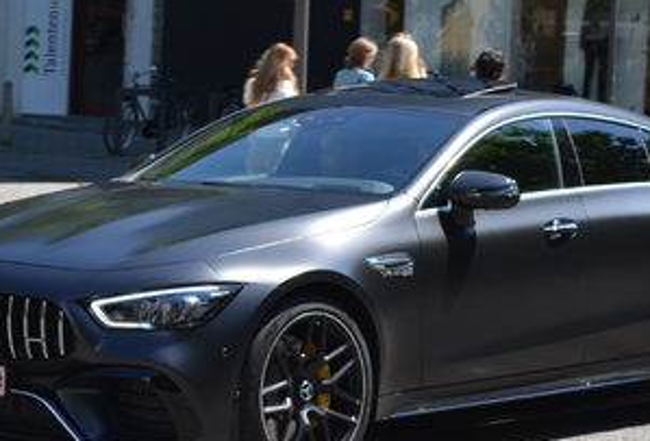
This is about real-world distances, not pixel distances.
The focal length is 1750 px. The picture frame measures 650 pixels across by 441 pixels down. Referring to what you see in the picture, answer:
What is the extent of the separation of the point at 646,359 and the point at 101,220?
265 cm

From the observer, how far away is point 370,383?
6413mm

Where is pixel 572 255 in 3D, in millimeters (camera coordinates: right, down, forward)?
(1007, 141, 7241)

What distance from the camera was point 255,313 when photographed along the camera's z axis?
5945 mm

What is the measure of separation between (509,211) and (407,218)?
0.61 metres

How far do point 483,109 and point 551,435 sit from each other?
4.74 ft

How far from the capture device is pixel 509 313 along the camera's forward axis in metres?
6.97

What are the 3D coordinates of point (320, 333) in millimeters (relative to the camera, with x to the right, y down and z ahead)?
(-16, 402, 6254)

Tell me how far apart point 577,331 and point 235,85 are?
19701mm

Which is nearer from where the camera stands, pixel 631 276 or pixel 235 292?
pixel 235 292

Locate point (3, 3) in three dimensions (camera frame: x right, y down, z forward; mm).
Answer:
(-5437, -3681, 29250)

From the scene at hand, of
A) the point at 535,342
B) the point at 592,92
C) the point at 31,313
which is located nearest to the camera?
the point at 31,313

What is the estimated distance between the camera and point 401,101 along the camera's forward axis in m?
7.48

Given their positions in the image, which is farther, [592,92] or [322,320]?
[592,92]

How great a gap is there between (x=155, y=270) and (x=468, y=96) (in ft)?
7.40

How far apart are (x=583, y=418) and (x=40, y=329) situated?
3.14 metres

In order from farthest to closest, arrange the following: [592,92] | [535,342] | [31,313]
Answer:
[592,92]
[535,342]
[31,313]

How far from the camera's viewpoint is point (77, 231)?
6244 millimetres

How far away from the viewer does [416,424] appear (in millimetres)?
7794

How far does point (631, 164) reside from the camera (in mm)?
7848

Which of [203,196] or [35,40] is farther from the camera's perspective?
[35,40]

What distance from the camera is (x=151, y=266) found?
5.90 metres

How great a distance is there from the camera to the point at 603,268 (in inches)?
291
